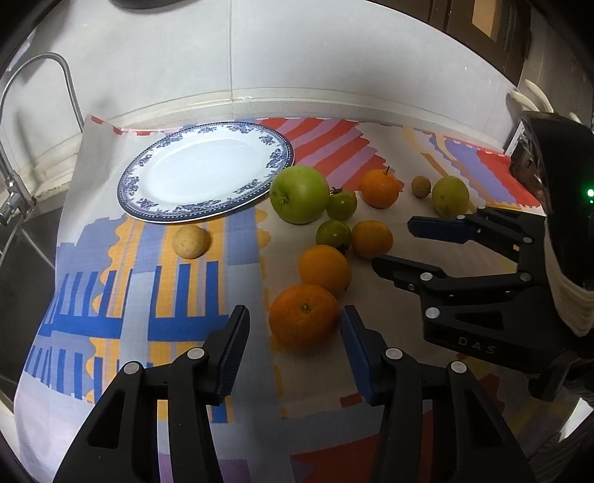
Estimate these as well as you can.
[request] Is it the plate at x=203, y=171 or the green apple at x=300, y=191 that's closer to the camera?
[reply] the green apple
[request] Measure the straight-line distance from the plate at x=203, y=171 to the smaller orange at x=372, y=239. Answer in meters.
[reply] 0.197 meters
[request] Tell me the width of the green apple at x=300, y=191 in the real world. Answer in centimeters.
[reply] 4.8 centimeters
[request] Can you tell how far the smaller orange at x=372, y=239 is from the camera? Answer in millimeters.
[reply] 165 millimeters
